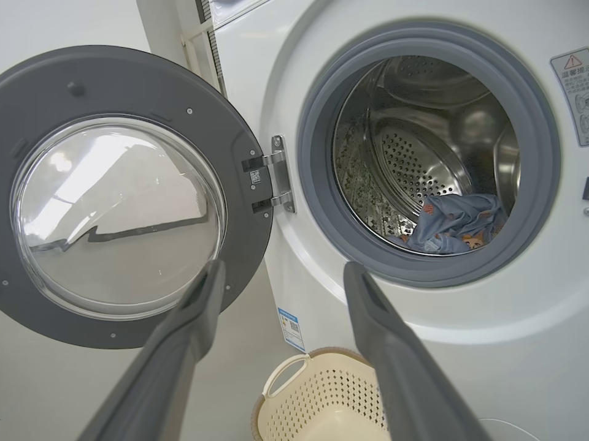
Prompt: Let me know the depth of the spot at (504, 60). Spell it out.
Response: twenty-eight centimetres

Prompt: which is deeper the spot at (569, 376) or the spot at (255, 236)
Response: the spot at (255, 236)

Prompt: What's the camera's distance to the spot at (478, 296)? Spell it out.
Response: thirty-nine centimetres

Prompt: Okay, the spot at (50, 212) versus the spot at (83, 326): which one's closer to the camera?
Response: the spot at (50, 212)

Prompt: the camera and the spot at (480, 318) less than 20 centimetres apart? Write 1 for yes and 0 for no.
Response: 0

